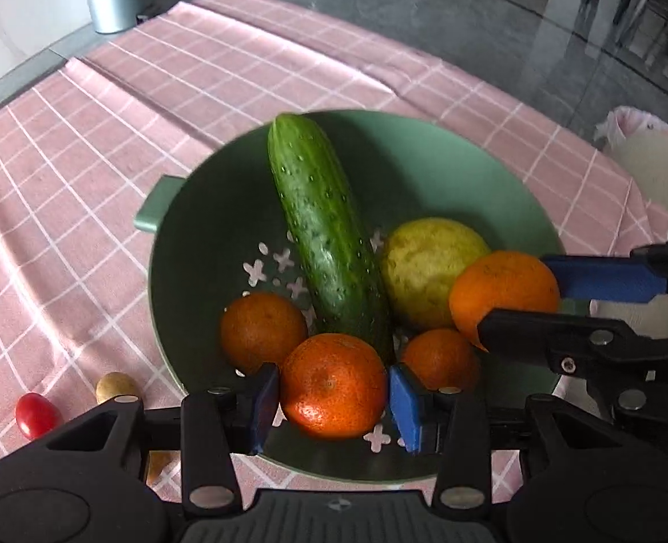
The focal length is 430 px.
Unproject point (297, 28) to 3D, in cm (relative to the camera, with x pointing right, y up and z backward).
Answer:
(-4.3, 28.2, -44.0)

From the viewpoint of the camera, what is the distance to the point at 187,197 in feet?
0.64

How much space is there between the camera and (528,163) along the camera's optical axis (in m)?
0.34

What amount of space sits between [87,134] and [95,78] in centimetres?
9.5

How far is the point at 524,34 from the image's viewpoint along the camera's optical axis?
1.38 m

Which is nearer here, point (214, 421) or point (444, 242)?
point (214, 421)

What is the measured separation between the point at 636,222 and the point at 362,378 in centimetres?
34.6

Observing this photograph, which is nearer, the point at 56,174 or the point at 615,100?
the point at 56,174

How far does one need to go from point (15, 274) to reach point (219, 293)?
17.1 centimetres

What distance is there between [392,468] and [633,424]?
3.71 inches

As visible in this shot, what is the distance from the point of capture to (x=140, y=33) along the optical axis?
16.99 inches

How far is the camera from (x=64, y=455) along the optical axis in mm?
62

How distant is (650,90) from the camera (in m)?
1.34

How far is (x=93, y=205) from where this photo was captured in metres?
0.29

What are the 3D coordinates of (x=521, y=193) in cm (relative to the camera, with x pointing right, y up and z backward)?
(10.1, 4.2, -21.3)

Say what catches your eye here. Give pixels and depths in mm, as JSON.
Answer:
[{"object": "cherry tomato", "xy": [36, 415], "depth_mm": 186}, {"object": "green bowl", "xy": [508, 187], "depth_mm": 219}]

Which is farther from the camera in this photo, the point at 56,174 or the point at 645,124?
the point at 645,124

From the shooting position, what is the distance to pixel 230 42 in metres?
0.42
